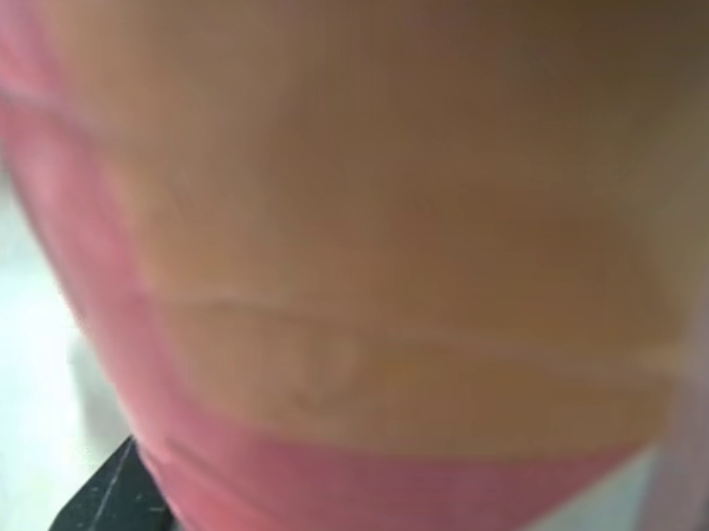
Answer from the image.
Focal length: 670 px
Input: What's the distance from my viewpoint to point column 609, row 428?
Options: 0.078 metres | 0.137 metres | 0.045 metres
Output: 0.045 metres
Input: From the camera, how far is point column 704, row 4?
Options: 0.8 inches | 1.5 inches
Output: 1.5 inches
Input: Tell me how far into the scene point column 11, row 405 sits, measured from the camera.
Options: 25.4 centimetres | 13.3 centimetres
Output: 13.3 centimetres
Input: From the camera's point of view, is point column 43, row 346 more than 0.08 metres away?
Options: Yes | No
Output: Yes
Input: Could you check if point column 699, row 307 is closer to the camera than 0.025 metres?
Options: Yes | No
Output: No
